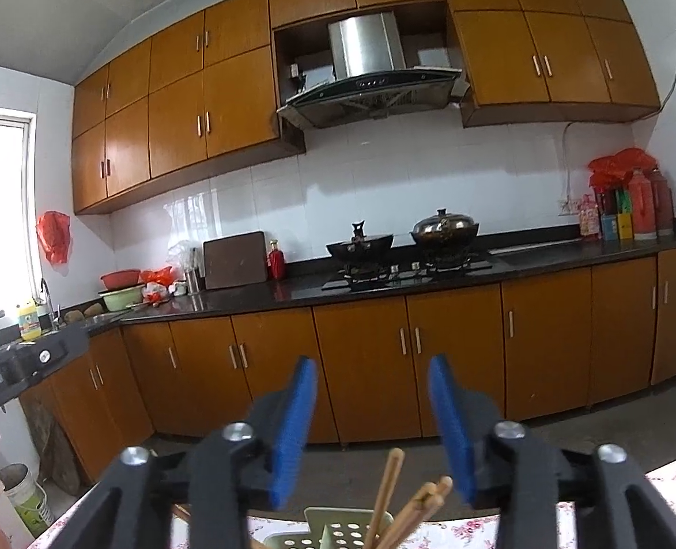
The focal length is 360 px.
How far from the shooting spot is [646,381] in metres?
1.114

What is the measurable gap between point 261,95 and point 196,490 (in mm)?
1698

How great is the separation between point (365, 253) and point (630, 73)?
5.420ft

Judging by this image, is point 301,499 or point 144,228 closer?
point 301,499

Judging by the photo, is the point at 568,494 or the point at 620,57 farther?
the point at 620,57

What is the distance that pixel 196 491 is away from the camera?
0.215 ft

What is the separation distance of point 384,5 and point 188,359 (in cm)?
190.7

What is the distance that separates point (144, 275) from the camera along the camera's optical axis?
6.611 feet

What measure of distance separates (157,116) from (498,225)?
1.927 m

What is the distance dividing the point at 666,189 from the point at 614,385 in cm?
101.1

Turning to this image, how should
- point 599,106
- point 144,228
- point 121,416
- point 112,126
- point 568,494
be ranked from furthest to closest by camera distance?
1. point 144,228
2. point 112,126
3. point 121,416
4. point 599,106
5. point 568,494

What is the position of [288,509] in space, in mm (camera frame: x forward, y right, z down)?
(1119, -209, 884)

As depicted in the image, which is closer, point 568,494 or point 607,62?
point 568,494

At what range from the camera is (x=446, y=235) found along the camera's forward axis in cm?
140.2

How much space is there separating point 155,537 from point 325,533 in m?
0.259

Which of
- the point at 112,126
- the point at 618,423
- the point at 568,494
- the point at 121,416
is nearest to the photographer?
the point at 568,494

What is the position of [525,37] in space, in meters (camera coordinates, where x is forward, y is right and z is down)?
(1.191, 0.833, -1.111)

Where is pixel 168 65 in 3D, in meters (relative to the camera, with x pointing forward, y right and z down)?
(1.563, -0.976, -1.156)

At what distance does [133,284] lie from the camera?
1966 mm

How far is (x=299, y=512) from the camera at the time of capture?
1.097 meters

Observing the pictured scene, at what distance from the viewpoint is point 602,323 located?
1.138m

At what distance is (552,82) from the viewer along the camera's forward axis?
3.948 ft

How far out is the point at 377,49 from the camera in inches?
55.19
